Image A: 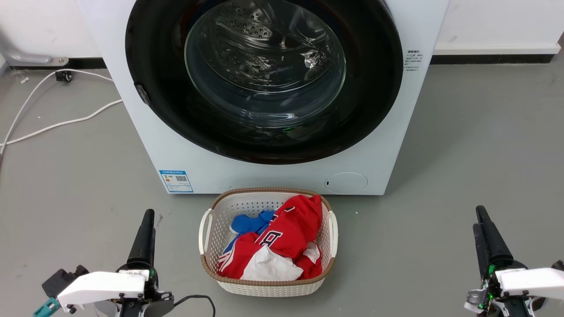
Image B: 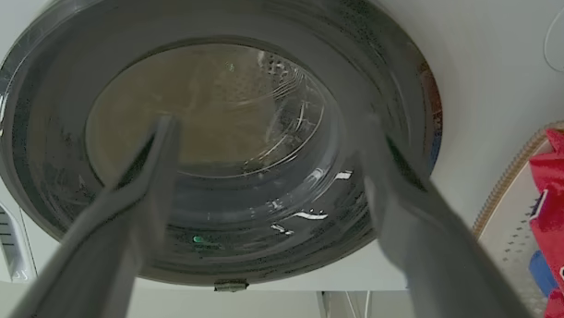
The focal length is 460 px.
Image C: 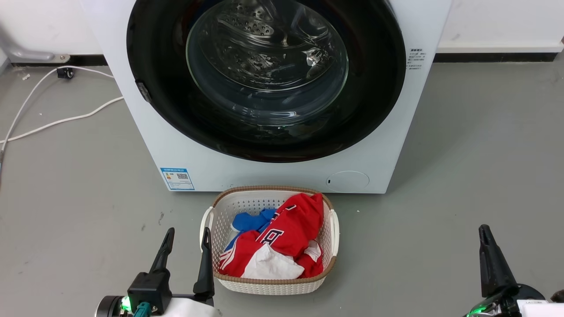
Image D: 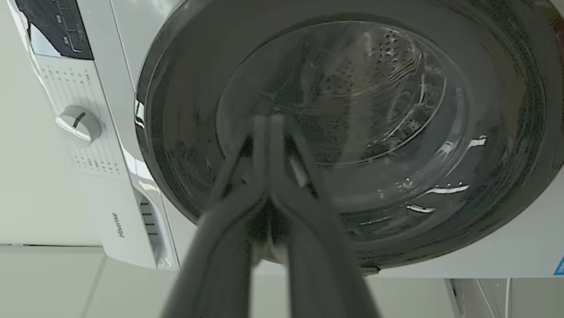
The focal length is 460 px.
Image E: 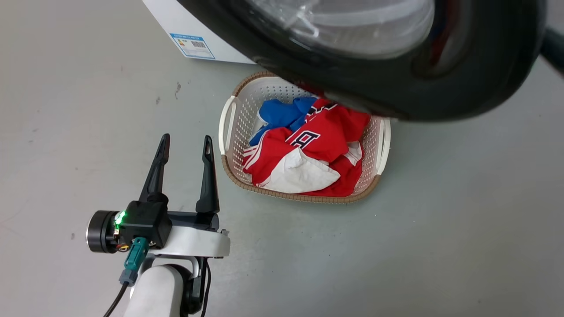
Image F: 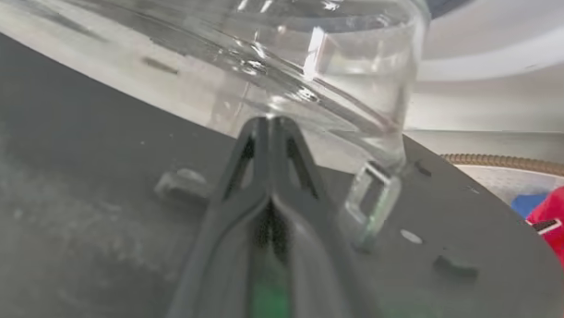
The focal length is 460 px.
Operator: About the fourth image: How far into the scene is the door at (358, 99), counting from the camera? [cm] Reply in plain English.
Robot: Depth: 57.9 centimeters.
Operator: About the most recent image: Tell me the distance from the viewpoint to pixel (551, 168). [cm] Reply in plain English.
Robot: I'd estimate 42.7 centimeters.
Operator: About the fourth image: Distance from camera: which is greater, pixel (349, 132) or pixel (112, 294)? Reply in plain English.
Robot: Pixel (112, 294) is deeper.
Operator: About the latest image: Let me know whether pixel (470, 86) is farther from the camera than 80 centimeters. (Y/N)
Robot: N.
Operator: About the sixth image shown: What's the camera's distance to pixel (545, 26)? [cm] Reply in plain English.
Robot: About 30.7 centimeters from the camera.
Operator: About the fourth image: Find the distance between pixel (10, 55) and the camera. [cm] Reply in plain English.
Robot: That's 113.8 centimeters.
